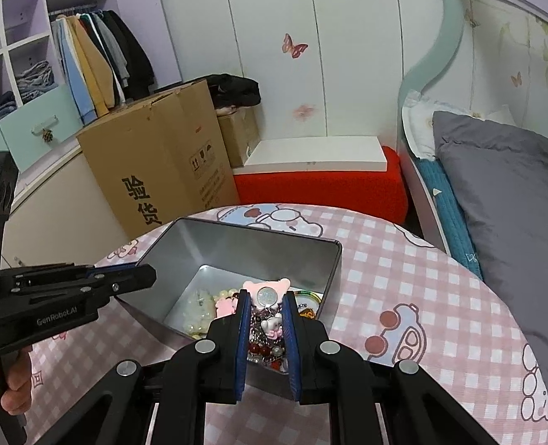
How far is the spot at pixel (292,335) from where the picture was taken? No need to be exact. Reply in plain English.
Estimated at 0.08m.

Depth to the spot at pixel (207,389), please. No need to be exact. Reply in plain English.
0.06m or so.

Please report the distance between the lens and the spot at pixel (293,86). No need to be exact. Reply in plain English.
The depth is 1.14m.

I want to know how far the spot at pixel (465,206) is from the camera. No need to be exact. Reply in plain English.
Looks like 0.60m.

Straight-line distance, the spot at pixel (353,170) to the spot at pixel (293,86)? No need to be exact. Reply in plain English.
~0.52m

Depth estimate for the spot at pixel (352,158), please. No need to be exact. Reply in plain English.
Its depth is about 1.04m.

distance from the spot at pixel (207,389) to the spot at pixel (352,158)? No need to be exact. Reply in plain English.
Around 1.09m.

